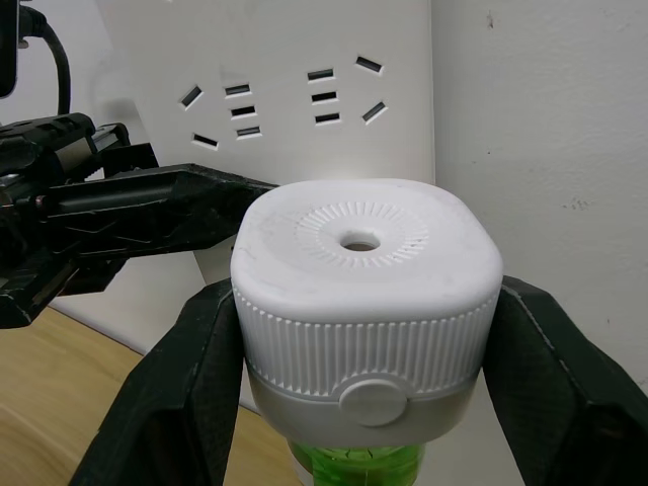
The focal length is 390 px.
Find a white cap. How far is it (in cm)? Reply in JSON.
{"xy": [366, 341], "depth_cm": 7.1}
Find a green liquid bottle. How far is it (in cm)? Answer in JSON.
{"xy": [377, 466], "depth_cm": 9.7}
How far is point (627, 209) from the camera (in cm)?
13.1
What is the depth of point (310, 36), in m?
0.109
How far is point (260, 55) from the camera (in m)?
0.114
